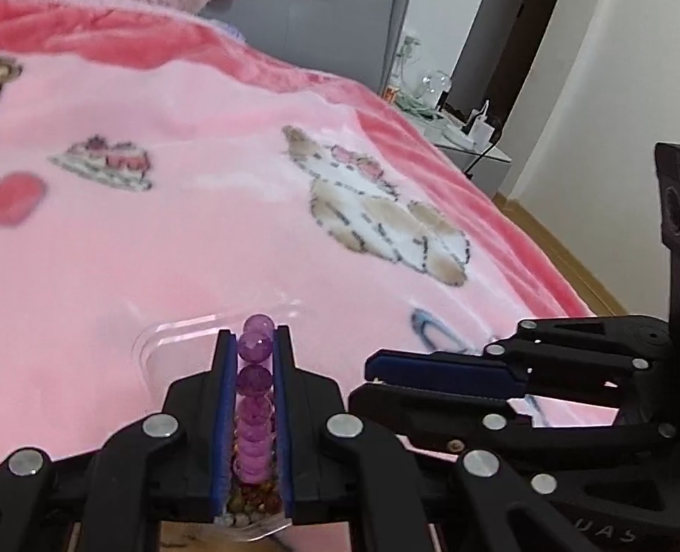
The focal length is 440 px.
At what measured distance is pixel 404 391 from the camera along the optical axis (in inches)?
5.44

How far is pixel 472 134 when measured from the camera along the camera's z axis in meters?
1.13

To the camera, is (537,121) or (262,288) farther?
(537,121)

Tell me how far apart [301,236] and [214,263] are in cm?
8.6

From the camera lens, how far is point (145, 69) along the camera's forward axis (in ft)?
1.51

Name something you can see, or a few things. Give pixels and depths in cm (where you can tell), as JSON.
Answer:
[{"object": "doorway", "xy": [534, 0], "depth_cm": 327.4}, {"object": "purple bead bracelet", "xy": [253, 402]}, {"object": "nightstand", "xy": [490, 172], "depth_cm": 124.9}, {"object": "pink blanket", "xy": [125, 247], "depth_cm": 27.4}]

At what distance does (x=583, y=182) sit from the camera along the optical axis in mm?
1987

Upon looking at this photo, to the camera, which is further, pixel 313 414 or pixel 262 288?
pixel 262 288

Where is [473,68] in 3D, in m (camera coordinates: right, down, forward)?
(1.330, -1.889, 3.611)

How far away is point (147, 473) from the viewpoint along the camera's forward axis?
64 mm

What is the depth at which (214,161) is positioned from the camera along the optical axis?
1.340 ft

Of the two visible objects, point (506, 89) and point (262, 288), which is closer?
point (262, 288)

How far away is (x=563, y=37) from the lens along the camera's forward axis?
5.935 feet

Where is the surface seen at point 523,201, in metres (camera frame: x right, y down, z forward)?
(1.054, -0.391, 2.280)

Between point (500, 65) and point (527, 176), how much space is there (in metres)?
2.20

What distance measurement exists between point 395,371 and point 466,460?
0.08 m

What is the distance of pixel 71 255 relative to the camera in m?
0.24

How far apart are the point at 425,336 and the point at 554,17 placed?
7.656 feet
